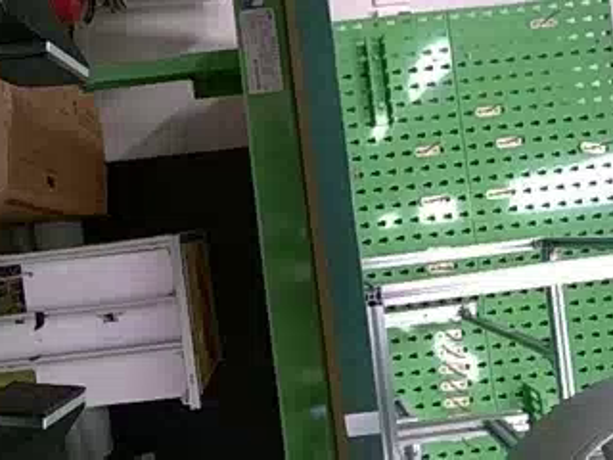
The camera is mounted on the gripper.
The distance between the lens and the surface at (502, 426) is 21 in.
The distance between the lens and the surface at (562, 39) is 51 in.
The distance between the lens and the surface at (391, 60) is 49 in.
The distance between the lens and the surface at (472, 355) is 49 in.
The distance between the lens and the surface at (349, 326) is 14 in.
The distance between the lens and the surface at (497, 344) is 49 in.
